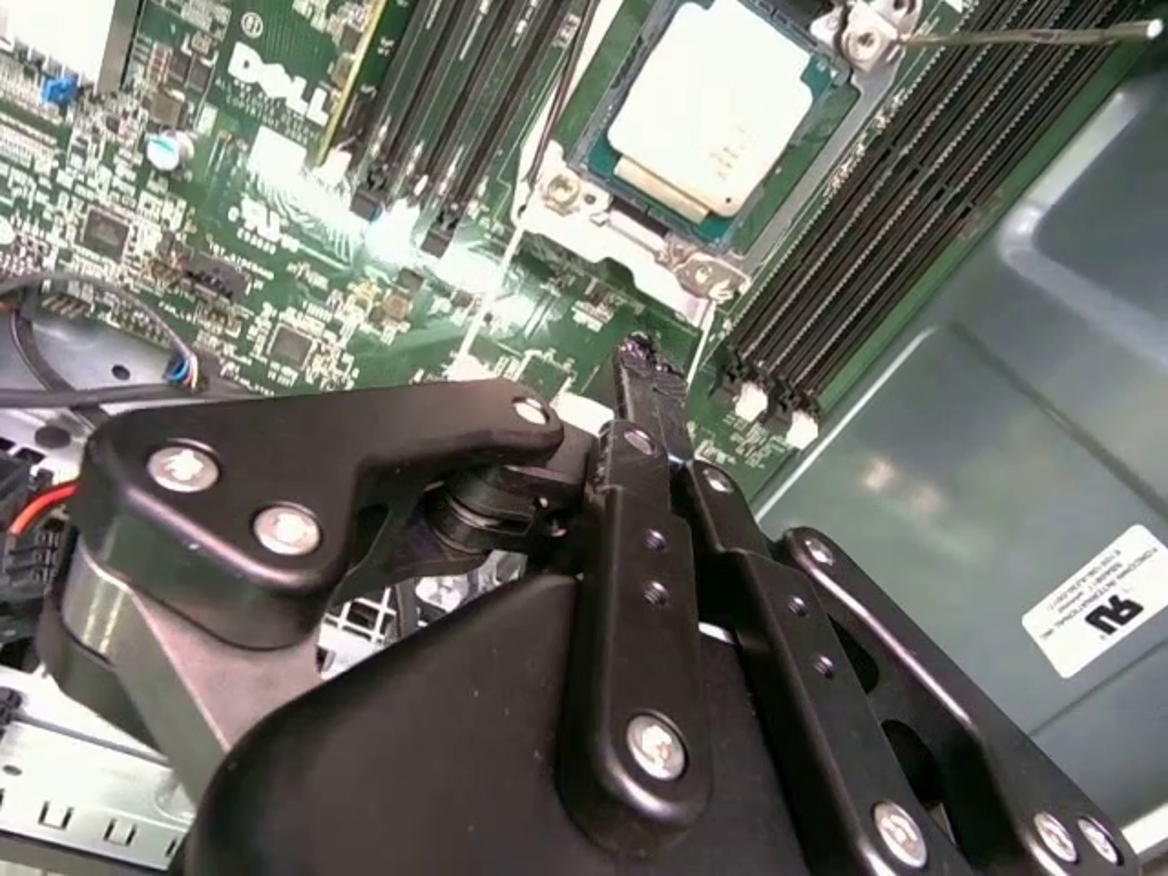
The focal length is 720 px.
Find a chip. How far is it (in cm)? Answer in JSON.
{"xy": [103, 236], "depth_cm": 20.6}
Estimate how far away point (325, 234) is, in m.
0.208
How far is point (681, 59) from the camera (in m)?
0.178
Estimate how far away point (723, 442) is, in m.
0.248
